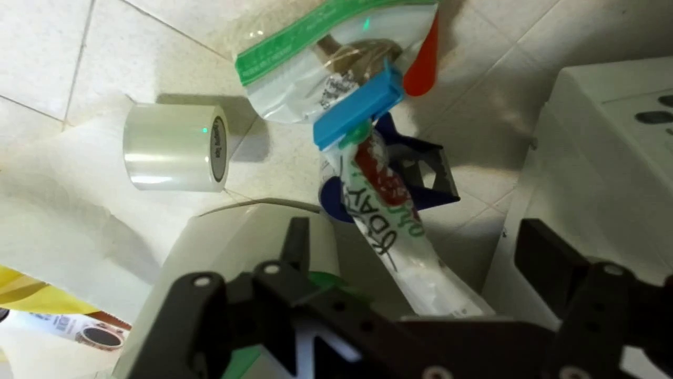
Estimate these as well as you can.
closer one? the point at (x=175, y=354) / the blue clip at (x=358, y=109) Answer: The point at (x=175, y=354).
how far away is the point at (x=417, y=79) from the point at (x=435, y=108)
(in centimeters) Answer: About 3.5 cm.
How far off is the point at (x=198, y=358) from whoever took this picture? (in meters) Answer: About 0.082 m.
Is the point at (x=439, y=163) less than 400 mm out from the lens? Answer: Yes.
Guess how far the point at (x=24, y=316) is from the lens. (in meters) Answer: About 0.447 m.
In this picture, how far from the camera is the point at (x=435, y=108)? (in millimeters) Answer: About 271 mm.
